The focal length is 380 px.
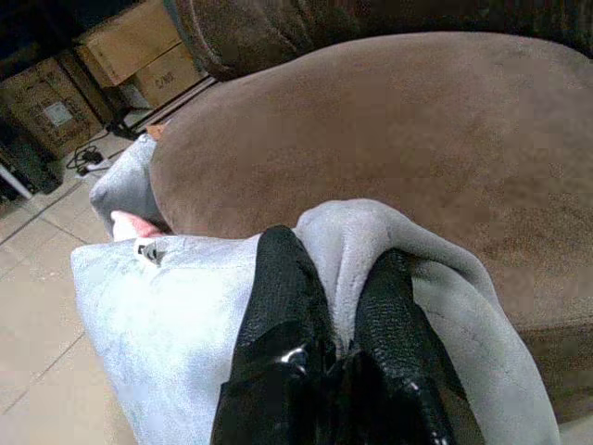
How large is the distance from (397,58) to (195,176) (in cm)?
31.6

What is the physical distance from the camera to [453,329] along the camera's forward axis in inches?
3.56

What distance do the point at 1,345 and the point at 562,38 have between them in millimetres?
1352

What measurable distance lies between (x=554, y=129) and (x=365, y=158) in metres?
0.168

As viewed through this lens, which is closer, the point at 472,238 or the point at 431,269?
the point at 431,269

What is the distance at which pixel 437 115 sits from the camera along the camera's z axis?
37.9 centimetres

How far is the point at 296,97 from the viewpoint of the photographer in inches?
19.21

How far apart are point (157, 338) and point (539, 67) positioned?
488mm

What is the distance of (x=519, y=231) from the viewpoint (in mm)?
278

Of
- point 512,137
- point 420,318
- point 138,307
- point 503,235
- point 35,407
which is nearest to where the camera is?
point 420,318

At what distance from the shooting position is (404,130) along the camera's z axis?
375mm

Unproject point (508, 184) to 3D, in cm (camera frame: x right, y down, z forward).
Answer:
(17.0, -2.8, 30.2)

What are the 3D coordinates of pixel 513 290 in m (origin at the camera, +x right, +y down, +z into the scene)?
(0.150, 0.049, 0.260)

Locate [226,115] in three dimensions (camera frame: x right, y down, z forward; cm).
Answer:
(-10.0, -14.6, 52.5)

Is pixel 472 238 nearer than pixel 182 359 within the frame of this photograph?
No

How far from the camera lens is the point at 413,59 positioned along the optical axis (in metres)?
0.500

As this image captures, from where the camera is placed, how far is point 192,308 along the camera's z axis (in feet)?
0.363

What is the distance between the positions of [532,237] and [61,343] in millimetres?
1044

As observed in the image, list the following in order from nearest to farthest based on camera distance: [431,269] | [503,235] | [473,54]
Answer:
[431,269], [503,235], [473,54]

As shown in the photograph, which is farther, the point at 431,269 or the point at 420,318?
the point at 431,269

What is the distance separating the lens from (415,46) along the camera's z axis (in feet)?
1.772

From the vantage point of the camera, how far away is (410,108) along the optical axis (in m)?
0.401

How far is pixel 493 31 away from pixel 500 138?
297mm
